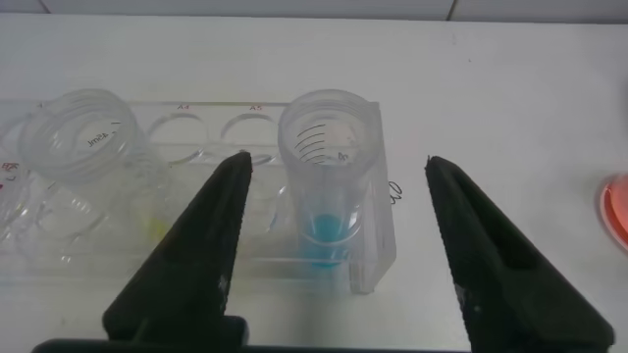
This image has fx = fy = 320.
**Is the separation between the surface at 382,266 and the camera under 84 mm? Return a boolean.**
False

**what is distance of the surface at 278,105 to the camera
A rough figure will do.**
259 mm

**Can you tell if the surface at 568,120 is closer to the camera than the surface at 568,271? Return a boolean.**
False

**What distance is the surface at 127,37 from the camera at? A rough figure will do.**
301 mm

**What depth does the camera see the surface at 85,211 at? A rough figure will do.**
198 mm

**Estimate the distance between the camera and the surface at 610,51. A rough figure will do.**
294 mm

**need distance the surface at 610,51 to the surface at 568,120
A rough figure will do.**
109 mm

